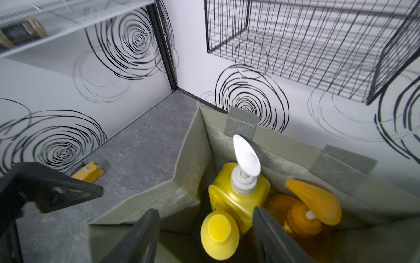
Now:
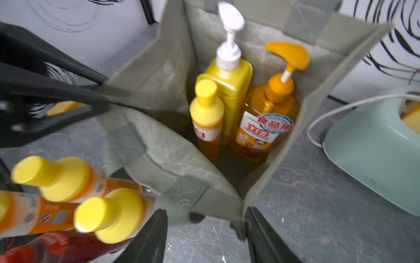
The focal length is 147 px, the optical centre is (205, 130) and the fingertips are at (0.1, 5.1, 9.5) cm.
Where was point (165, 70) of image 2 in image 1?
[177, 192]
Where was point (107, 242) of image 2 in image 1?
out of view
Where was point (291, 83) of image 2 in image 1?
[317, 223]
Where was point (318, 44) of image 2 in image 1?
[356, 197]
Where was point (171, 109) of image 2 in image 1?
[181, 210]
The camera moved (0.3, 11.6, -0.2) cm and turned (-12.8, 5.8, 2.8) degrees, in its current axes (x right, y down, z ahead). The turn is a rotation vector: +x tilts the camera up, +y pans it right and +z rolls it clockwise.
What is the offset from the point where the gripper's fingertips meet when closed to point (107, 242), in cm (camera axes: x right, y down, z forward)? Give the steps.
Match in image 1: out of view, so can't triangulate
Depth ≈ 16.0 cm
Right of the camera ≈ -10.7 cm
Down from the camera ≈ 11.3 cm
From the fingertips = (right, down, depth) - fingertips = (-10.7, 11.3, 16.0) - (0.1, 5.1, 9.5) = (-10.8, 6.2, 6.5) cm
Would the fingertips close on that exact spot? no
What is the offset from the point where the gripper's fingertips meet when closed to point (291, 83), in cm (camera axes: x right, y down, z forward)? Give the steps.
Match in image 1: (317, 223)
Lens distortion: small, but non-square pixels can throw off triangulation
Depth ≈ 20.3 cm
Right of the camera ≈ 11.8 cm
Down from the camera ≈ -6.1 cm
From the fingertips = (right, down, depth) - fingertips = (11.8, -6.1, 20.3) - (0.1, 5.1, 9.5) = (11.7, -11.2, 10.8) cm
Would the fingertips close on that exact spot? no
